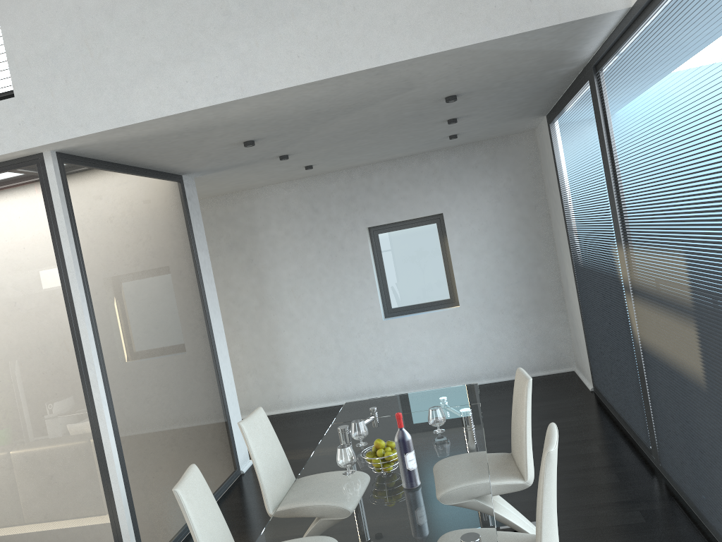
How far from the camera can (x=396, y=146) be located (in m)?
6.16

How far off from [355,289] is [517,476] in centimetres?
422

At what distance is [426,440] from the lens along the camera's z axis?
10.8 feet

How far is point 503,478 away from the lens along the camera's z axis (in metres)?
3.25

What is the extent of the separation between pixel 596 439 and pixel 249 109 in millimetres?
3547

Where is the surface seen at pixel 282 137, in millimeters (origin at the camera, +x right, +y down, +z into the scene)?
(-585, -989, 4653)

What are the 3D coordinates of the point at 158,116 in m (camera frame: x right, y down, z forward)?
(-1.11, -0.85, 3.44)

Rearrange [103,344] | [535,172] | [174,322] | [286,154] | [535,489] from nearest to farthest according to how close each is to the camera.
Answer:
1. [103,344]
2. [535,489]
3. [174,322]
4. [286,154]
5. [535,172]

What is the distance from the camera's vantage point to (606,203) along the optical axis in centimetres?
431

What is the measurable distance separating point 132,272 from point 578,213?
11.7 feet

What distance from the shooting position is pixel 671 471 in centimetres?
380

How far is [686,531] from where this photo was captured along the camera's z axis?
131 inches

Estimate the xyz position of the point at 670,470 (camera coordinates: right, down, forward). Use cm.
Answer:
(189, 121, 381)

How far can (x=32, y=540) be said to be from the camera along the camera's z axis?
3.92m

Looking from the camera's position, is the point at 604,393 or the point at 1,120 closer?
the point at 1,120

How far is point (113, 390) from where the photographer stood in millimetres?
3915

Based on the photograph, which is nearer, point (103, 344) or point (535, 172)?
point (103, 344)

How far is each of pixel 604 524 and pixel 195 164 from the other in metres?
3.87

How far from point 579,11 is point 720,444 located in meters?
2.17

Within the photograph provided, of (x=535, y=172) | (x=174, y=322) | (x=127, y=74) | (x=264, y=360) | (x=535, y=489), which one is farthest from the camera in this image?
(x=264, y=360)

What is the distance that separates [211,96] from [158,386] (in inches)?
85.3

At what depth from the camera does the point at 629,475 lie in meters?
4.11
